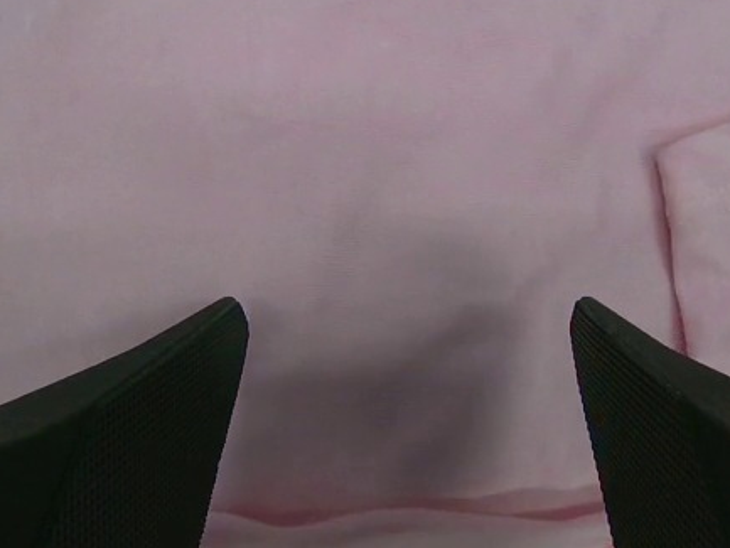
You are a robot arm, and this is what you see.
**Question:** Measure how much further back the spot at (x=289, y=166) is relative to the spot at (x=29, y=434). (in cm) Number only.
**Answer:** 8.4

**Question:** What depth does the camera see the spot at (x=633, y=284) at in cm? Number only.
**Answer:** 17.4

**Question:** What distance is the spot at (x=39, y=140) from the camera at in cm? Number only.
**Answer:** 16.1

